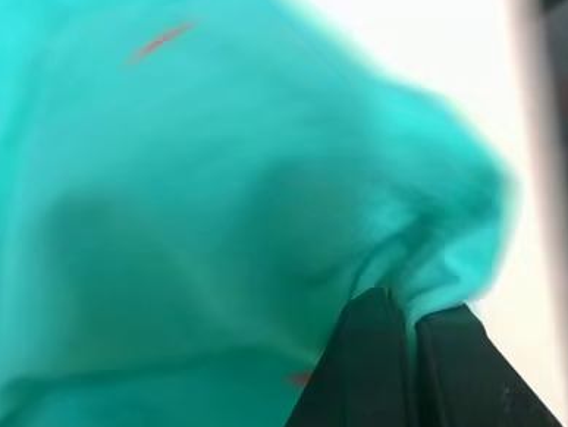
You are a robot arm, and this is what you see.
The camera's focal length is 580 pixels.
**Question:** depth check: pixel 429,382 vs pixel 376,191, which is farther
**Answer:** pixel 376,191

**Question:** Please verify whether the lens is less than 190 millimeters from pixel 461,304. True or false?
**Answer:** True.

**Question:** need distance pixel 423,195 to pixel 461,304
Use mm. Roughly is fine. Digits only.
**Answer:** 21

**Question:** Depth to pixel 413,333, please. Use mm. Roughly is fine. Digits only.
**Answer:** 76

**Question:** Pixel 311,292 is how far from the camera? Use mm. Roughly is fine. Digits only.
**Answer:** 94

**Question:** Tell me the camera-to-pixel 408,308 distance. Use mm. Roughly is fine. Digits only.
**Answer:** 80

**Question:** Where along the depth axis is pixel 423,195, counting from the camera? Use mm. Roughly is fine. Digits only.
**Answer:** 93

